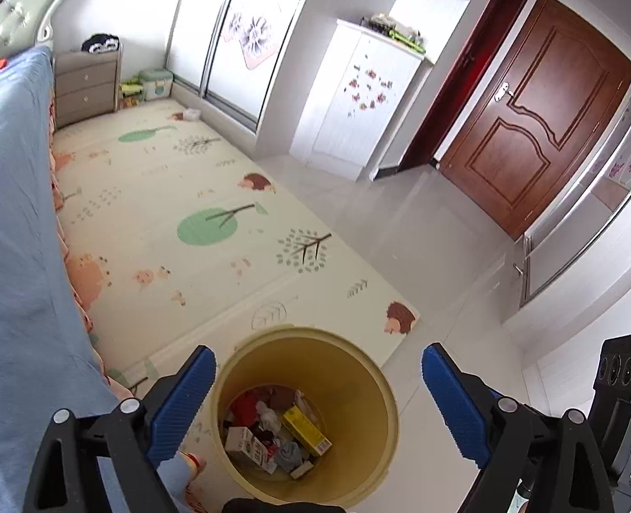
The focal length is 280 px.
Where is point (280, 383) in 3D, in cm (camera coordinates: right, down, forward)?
(-7.8, 27.4, 56.0)

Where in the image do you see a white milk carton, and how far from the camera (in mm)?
[248, 443], 407 mm

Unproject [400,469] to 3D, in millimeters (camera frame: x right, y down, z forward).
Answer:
(222, 550, 543)

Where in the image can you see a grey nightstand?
(87, 88)

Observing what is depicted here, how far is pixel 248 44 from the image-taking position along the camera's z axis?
98.9cm

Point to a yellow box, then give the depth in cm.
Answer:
[306,430], 49.6 cm

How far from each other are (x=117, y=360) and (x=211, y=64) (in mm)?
1474

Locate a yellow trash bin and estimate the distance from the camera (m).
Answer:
[363,373], 0.426 m

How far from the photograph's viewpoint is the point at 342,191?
1.291m

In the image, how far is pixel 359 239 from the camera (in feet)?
3.568

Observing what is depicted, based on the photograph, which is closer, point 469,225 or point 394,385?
point 394,385

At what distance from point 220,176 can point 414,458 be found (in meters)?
1.179

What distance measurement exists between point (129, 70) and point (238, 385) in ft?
6.767

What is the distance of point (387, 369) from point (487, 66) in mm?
2155

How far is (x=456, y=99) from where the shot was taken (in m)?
1.635

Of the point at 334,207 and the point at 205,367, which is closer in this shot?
the point at 205,367

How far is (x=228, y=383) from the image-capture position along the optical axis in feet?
1.226

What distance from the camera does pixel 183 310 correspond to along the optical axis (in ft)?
2.097

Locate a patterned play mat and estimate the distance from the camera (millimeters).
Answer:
(191, 224), 831 millimeters

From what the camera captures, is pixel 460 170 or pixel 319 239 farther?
pixel 460 170

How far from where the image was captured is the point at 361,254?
103.3cm

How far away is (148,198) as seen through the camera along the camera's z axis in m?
0.835
